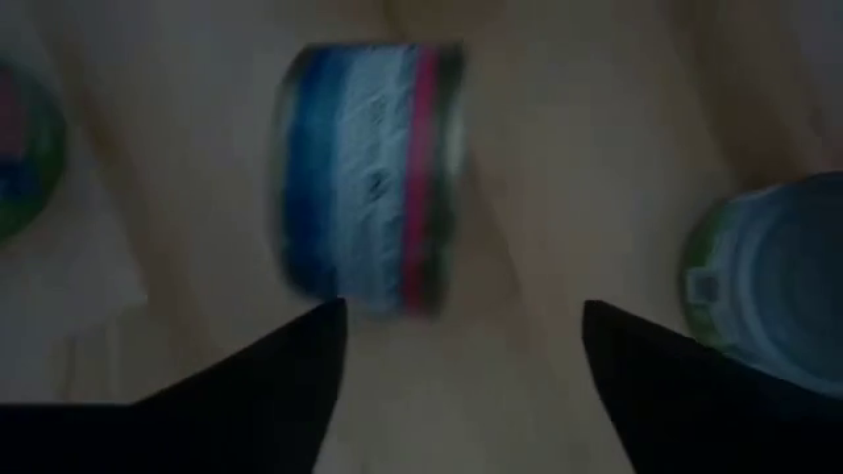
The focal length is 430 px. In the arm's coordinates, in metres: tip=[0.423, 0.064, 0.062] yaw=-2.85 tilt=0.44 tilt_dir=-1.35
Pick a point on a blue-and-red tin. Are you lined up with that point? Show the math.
Blue-and-red tin: at (369, 178)
Spot straight below the gripper: (445, 298)
Offset right in the image ≈ -0.023 m
Offset up in the image ≈ 0.031 m
Image right, in the arm's axes = (cos(yaw), sin(yaw)) = (cos(-2.85), sin(-2.85)) = (-0.958, -0.287)
Image up, in the arm's axes = (-sin(yaw), cos(yaw)) = (0.287, -0.958)
Move = offset right × image right + offset up × image up = -0.023 × (-0.958, -0.287) + 0.031 × (0.287, -0.958) = (0.031, -0.023) m
New position = tip + move = (0.423, 0.064) + (0.031, -0.023) = (0.454, 0.041) m
Length of the move = √(0.031² + (-0.023)²) = 0.039 m
Lined up (within 0.02 m)? 0.039 ≥ 0.02, so no
